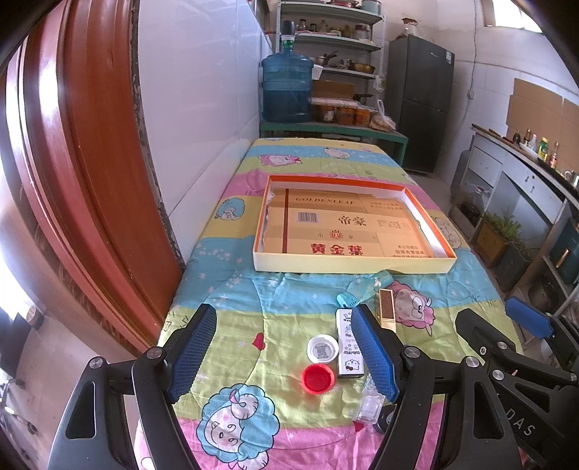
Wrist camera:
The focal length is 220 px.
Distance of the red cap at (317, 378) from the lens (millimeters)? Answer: 185mm.
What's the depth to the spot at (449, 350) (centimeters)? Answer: 19.5cm.
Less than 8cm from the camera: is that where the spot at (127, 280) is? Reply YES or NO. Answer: NO.
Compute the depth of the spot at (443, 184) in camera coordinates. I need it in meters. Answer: 1.898m.
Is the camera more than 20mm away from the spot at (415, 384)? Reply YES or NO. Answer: YES.
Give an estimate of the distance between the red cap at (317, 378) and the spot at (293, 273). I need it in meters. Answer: 0.141m.
